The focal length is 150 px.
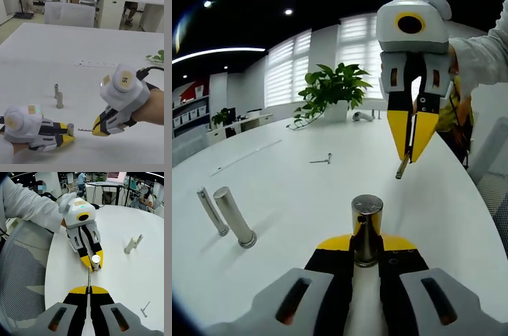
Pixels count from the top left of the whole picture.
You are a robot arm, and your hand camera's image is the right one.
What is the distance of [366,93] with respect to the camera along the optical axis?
87.08 inches

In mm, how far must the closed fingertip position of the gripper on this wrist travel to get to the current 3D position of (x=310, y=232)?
64

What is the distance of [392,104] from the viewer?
126mm

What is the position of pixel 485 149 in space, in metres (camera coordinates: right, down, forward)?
(0.305, -0.043, 0.199)

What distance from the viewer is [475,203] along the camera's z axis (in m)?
0.145

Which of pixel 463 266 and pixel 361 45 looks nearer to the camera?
pixel 463 266

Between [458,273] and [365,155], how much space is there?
0.292 meters

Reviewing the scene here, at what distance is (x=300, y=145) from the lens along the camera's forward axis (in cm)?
42.9

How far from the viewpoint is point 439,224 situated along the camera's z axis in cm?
13.1

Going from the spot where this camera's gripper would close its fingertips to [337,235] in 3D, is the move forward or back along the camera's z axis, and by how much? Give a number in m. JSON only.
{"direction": "forward", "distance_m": 0.026}

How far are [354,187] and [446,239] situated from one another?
144 millimetres

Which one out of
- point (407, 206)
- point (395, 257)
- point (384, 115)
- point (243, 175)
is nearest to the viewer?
point (395, 257)

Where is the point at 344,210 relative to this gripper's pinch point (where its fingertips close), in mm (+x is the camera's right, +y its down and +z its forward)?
(-17, -10, 60)

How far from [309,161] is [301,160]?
0.99 inches

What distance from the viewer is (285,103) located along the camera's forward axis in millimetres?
3151

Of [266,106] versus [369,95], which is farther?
[266,106]

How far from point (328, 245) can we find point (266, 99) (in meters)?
4.336

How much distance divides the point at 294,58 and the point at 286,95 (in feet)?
3.035

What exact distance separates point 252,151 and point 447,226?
51.9 centimetres

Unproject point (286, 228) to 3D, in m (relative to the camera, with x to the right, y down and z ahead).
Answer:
(-0.062, 0.066, 0.149)

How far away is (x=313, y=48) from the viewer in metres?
2.254

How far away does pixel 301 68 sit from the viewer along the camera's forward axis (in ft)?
8.599

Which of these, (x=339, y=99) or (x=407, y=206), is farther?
(x=339, y=99)

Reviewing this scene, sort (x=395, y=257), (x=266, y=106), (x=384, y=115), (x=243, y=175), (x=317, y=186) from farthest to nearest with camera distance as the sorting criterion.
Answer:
(x=266, y=106), (x=384, y=115), (x=243, y=175), (x=317, y=186), (x=395, y=257)

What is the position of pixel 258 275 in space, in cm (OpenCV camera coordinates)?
(-7.9, 9.4, 9.2)

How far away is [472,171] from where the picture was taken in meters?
0.224

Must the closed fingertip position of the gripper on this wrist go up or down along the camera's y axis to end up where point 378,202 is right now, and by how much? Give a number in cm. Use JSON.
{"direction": "up", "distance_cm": 3.8}
